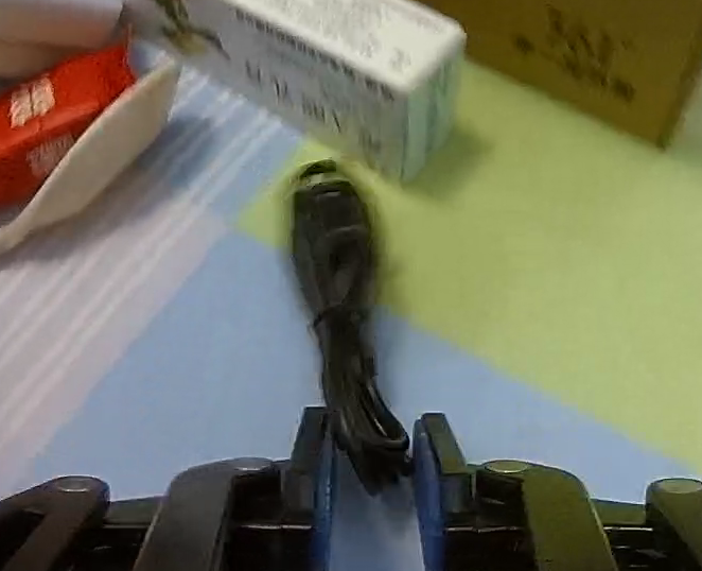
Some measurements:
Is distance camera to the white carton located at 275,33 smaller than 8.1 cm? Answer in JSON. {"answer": false}
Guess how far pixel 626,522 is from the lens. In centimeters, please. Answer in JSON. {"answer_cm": 8.9}
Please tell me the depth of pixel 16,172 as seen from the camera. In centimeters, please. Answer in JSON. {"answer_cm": 19.7}
